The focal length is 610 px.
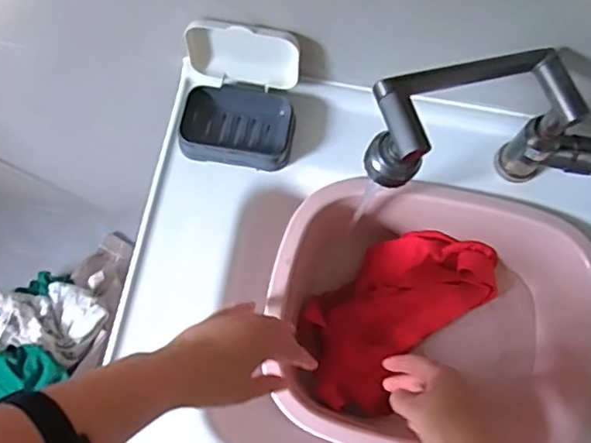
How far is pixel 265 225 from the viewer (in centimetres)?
69.1

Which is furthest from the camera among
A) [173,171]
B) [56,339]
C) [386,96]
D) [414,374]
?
[56,339]

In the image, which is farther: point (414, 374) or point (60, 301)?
point (60, 301)

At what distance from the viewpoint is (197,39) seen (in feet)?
2.164

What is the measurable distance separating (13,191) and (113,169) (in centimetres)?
22.0

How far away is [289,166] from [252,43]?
0.467ft

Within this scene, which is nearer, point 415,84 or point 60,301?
point 415,84

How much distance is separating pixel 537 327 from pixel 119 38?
1016mm

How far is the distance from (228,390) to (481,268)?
377 millimetres

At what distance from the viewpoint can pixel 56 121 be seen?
1.331m

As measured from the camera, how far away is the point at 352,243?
76.0cm

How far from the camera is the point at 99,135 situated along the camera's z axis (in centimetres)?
138.7

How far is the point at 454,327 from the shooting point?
74.3 centimetres

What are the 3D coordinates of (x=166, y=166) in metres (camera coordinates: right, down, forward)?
(-0.146, -0.062, 0.686)

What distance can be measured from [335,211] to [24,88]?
2.864 ft

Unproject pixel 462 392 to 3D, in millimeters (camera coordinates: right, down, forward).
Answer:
(147, 150, 528)

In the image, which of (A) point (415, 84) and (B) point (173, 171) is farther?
(B) point (173, 171)

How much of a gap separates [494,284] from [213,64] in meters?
0.431

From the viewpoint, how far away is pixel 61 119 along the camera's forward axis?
52.42 inches

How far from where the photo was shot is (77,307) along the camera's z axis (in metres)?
1.249

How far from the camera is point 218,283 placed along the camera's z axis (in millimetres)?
654

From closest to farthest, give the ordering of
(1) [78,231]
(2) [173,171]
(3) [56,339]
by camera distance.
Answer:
(2) [173,171], (3) [56,339], (1) [78,231]

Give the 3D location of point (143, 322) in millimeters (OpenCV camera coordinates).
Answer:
(-160, 106, 641)
